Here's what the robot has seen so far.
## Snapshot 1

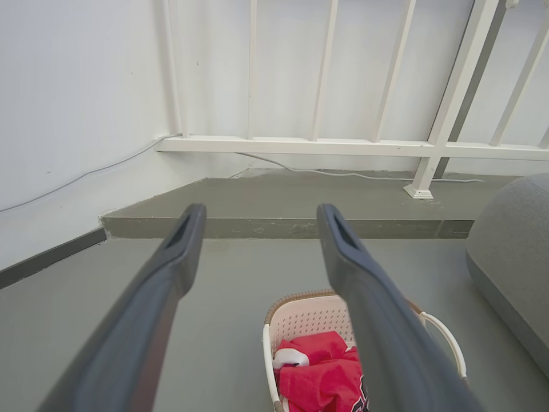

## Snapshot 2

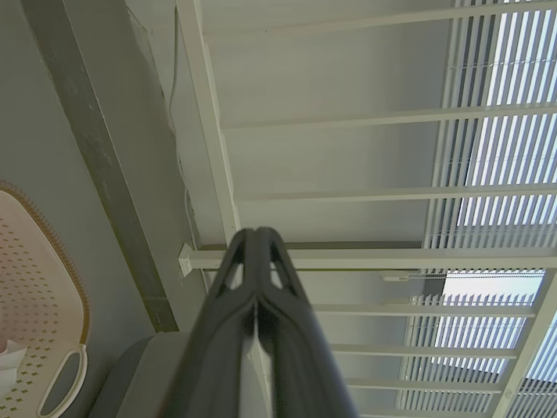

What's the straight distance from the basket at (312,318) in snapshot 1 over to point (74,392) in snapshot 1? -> 21.9 inches
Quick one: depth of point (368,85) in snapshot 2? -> 41.0 inches
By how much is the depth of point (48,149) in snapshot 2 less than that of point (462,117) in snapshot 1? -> 16.2 inches
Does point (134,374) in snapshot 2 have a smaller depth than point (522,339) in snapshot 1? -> no
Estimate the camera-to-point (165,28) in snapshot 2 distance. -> 36.9 inches
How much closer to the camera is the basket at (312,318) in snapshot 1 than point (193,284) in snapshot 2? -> 25.9 inches
